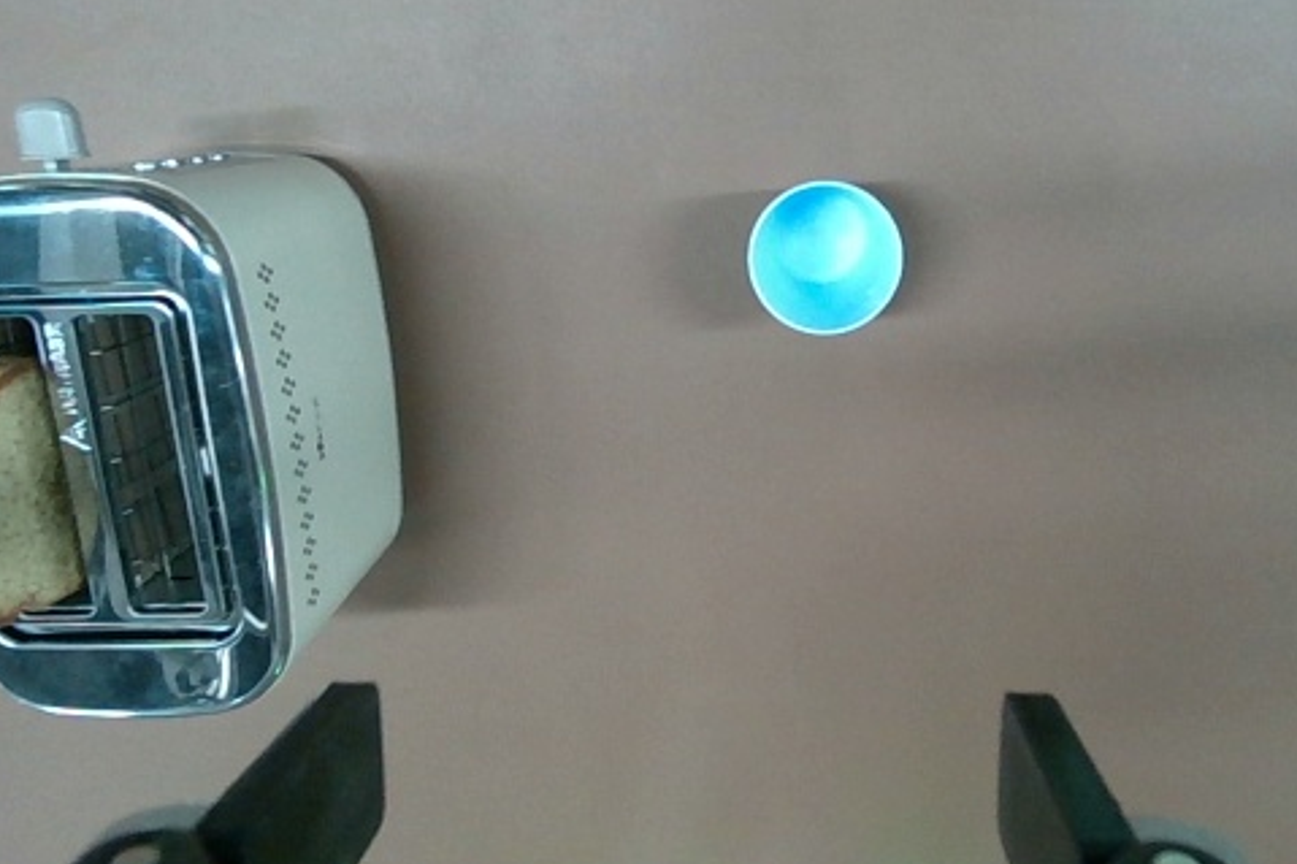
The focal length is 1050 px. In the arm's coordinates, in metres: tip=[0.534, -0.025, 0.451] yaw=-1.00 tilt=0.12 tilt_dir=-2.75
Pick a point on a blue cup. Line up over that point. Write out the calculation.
Blue cup: pixel (824, 245)
Where the gripper would land: (757, 295)
Gap right in the picture ≈ 0.039 m
Gap up in the picture ≈ 0.030 m
Picture right, in the arm's axes = (cos(yaw), sin(yaw)) = (cos(-1.00), sin(-1.00)) = (0.540, -0.841)
Picture up, in the arm's axes = (-sin(yaw), cos(yaw)) = (0.841, 0.540)
Move = gap right × picture right + gap up × picture up = 0.039 × (0.540, -0.841) + 0.030 × (0.841, 0.540) = (0.046, -0.017) m
Target = tip + move = (0.534, -0.025) + (0.046, -0.017) = (0.580, -0.042) m
Distance to move = √(0.046² + (-0.017)²) = 0.049 m
Lined up before moving (within 0.02 m)? 0.049 ≥ 0.02, so no
